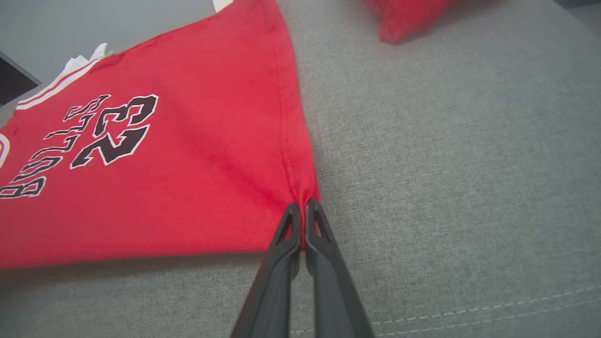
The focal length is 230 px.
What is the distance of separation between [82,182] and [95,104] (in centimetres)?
11.9

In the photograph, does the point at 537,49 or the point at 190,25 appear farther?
the point at 190,25

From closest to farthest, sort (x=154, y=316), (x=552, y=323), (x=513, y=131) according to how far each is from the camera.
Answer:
1. (x=552, y=323)
2. (x=513, y=131)
3. (x=154, y=316)

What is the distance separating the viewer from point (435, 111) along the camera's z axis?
15.4cm

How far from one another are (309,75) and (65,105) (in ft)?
1.031

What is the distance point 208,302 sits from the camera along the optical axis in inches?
6.11

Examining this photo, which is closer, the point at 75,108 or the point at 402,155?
the point at 402,155

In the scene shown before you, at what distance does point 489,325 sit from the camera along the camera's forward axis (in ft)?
0.356

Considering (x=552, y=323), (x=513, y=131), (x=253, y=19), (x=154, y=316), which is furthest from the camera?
(x=253, y=19)

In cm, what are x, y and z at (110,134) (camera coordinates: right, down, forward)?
(-18.8, -5.3, 22.4)

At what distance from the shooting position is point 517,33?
0.163m

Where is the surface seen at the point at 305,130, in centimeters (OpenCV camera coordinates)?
(0.4, -4.1, 16.7)

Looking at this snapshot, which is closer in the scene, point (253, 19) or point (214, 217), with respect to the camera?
point (214, 217)

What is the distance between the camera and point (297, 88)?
0.630 feet

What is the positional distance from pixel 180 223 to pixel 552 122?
0.245 m

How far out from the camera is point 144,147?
203mm

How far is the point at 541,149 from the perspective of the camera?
12.6 centimetres

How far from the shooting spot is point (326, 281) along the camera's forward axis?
0.215ft

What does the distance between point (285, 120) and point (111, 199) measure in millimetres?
155

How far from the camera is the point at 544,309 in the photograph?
0.335ft

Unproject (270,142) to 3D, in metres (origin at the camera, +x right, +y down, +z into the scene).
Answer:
(-0.023, -0.034, 0.172)

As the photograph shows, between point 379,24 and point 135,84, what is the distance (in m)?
0.264

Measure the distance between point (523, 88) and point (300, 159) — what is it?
5.91 inches
